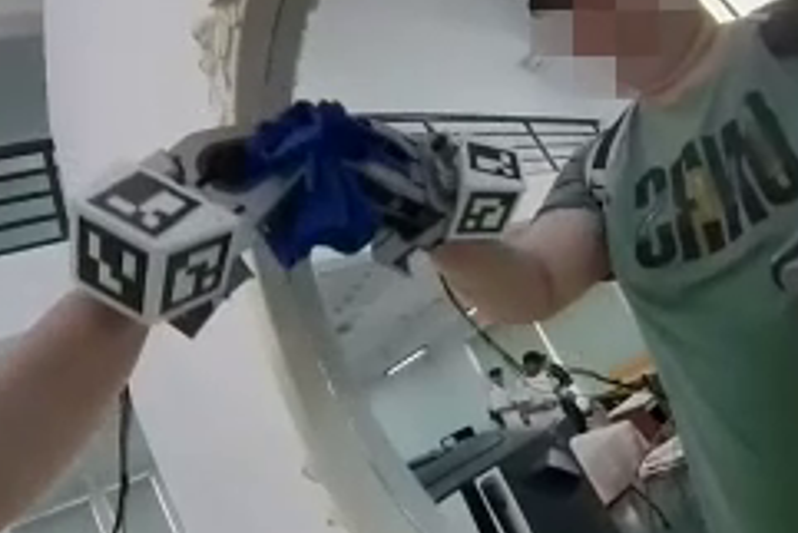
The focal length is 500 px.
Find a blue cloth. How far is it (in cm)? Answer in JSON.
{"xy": [329, 210], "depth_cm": 39.3}
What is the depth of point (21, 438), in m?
0.342
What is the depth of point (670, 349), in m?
0.556
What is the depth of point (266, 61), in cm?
40.2
